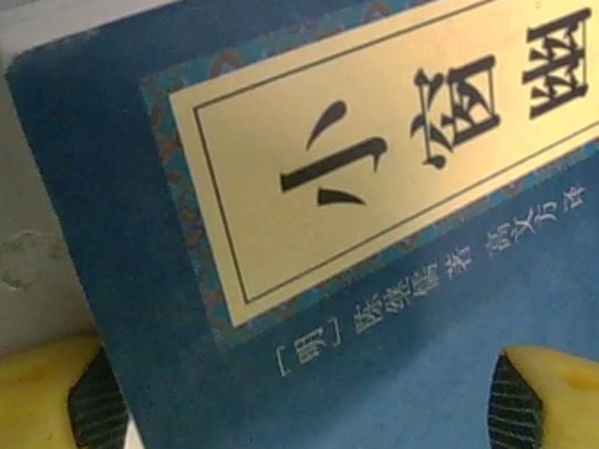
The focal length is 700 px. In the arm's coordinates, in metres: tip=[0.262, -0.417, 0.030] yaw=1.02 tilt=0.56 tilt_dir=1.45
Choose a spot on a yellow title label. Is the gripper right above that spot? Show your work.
Yellow title label: pixel (327, 150)
Going straight down, the gripper lands at: (308, 377)
Gap right in the image ≈ 0.000 m
Gap up in the image ≈ 0.033 m
Image right, in the arm's axes = (cos(yaw), sin(yaw)) = (cos(1.02), sin(1.02)) = (0.523, 0.852)
Image up, in the arm's axes = (-sin(yaw), cos(yaw)) = (-0.852, 0.523)
Move = gap right × image right + gap up × image up = 0.000 × (0.523, 0.852) + 0.033 × (-0.852, 0.523) = (-0.028, 0.017) m
New position = tip + move = (0.262, -0.417) + (-0.028, 0.017) = (0.234, -0.400) m
Length of the move = √((-0.028)² + 0.017²) = 0.033 m
Lined up (within 0.02 m)? 0.033 ≥ 0.02, so no
